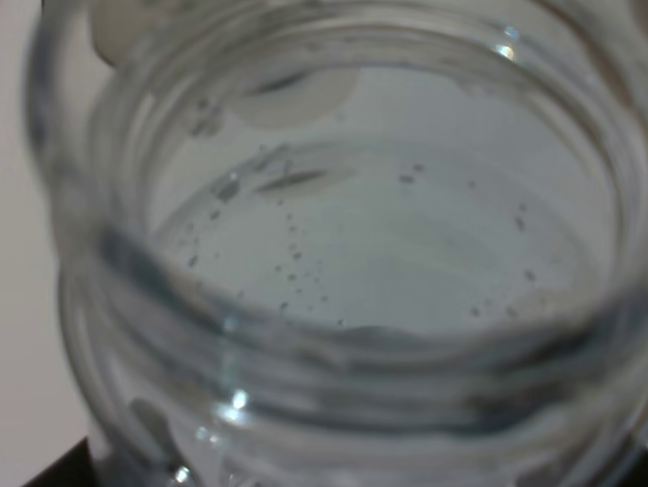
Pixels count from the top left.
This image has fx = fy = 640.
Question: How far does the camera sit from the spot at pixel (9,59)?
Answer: 29.3 cm

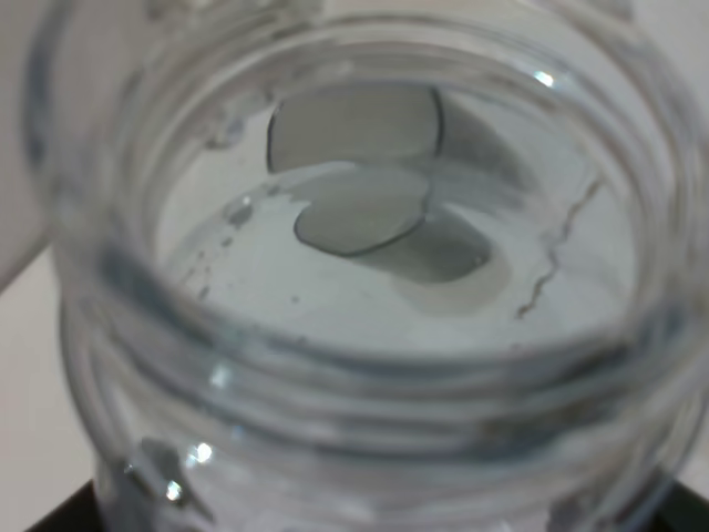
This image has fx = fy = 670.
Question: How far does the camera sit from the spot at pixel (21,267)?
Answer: 37.5 cm

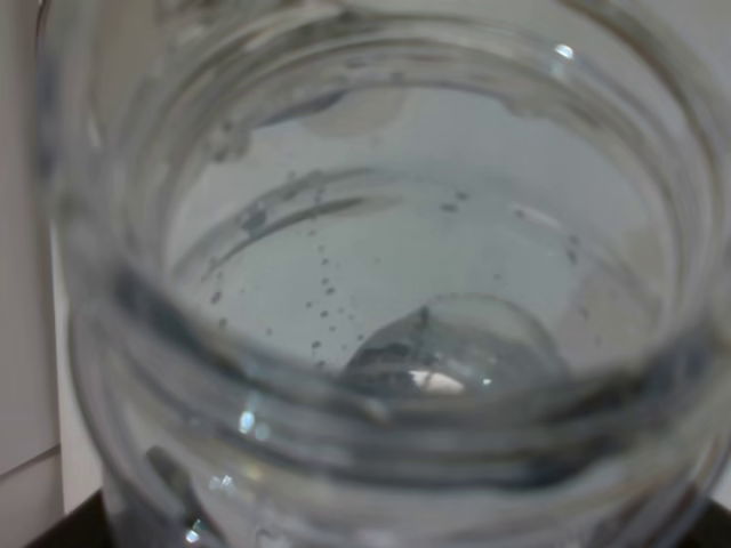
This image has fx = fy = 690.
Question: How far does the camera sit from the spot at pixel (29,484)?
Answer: 40.4 cm

